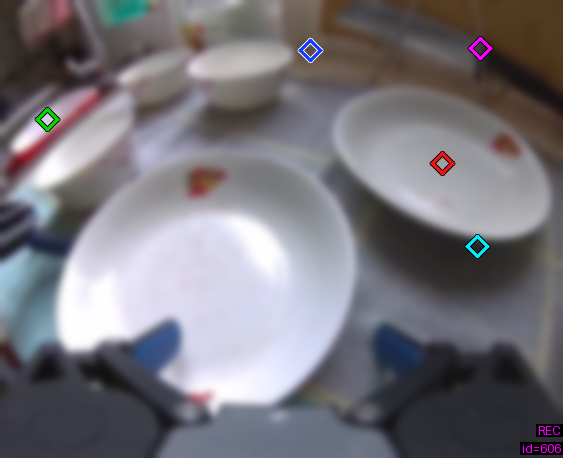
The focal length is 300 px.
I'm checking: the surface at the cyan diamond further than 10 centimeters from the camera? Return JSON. {"answer": true}
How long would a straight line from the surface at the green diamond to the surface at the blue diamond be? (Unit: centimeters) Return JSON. {"answer_cm": 55.2}
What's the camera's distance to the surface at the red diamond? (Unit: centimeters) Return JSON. {"answer_cm": 22.1}
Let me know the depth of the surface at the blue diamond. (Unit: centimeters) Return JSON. {"answer_cm": 43.1}
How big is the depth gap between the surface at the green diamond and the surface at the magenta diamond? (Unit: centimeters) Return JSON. {"answer_cm": 25.1}
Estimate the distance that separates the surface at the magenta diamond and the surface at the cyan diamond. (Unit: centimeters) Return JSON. {"answer_cm": 21.9}
